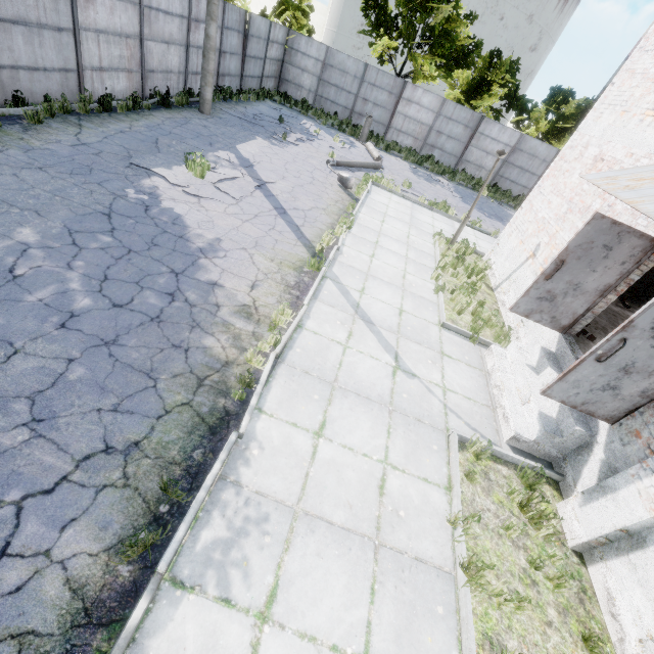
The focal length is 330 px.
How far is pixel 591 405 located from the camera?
189 inches

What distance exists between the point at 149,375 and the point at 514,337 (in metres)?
8.07

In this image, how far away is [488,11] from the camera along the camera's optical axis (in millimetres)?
63312

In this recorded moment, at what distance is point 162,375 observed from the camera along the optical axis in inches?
175

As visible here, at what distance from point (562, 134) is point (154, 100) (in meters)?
27.2

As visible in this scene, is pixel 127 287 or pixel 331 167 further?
pixel 331 167

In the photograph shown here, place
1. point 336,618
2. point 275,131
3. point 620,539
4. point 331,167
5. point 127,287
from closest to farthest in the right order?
point 336,618, point 620,539, point 127,287, point 331,167, point 275,131

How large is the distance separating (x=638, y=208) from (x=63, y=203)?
9.33 meters

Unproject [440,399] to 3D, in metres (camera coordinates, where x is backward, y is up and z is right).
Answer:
(-5.90, -1.30, 2.06)

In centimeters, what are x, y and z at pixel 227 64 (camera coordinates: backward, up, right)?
(-1730, 1386, -527)

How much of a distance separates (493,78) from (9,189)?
1348 inches

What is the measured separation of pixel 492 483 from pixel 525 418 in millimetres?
1562

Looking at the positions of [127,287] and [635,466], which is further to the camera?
[127,287]

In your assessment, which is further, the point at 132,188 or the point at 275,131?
the point at 275,131

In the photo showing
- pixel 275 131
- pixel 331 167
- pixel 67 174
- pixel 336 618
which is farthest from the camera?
pixel 275 131

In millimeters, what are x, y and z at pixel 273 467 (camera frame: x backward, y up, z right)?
(-4020, -1727, -659)

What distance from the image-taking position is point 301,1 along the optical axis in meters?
22.4

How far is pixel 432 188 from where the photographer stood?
1805 cm

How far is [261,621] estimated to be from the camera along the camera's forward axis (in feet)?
9.74

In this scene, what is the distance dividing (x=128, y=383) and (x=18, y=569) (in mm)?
1961

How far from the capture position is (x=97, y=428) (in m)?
3.69

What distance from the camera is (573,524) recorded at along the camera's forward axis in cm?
462

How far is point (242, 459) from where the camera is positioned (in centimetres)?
397
